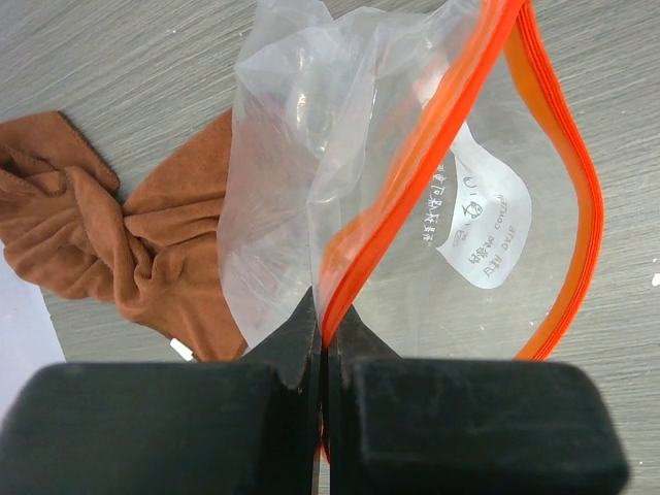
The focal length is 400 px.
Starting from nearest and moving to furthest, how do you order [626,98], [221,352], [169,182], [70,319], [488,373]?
[488,373] → [626,98] → [169,182] → [221,352] → [70,319]

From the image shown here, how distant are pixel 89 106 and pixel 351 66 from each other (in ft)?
0.879

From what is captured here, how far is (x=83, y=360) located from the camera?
1.535 feet

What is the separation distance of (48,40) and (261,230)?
29.3 centimetres

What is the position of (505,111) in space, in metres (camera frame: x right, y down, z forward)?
(0.119, -0.094, 0.273)

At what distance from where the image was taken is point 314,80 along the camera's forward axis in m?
0.308

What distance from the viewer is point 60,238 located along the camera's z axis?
40.0 centimetres

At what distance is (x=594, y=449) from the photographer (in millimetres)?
30

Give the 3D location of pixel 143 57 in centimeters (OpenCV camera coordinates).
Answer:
(-16.8, -17.3, 36.0)

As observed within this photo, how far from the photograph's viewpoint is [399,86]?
0.290 meters

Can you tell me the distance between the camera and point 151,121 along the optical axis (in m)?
0.370

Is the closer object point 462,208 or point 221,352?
point 462,208

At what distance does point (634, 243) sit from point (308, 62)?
261 millimetres

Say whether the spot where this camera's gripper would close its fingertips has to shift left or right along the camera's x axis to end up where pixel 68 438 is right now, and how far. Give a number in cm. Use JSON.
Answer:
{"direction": "left", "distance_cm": 1.8}

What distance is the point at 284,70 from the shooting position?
314 mm

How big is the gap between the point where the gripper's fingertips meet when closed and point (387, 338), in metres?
0.200

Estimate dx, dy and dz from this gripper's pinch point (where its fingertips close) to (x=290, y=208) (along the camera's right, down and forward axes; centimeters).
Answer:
(-3.0, -5.0, 18.0)

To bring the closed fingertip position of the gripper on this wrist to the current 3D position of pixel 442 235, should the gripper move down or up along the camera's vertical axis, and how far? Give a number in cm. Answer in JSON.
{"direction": "up", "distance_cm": 2.7}

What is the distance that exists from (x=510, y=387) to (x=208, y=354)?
0.396 m

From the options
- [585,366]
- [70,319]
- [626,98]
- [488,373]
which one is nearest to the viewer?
[488,373]

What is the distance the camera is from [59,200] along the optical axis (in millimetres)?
407

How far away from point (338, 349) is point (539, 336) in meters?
0.255

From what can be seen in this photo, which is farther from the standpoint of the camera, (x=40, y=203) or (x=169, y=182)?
(x=40, y=203)

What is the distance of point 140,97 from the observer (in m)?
0.369

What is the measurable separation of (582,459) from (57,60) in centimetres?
50.6

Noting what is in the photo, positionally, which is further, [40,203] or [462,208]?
[40,203]

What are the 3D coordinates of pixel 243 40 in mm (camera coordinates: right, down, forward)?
(-70, -169, 325)
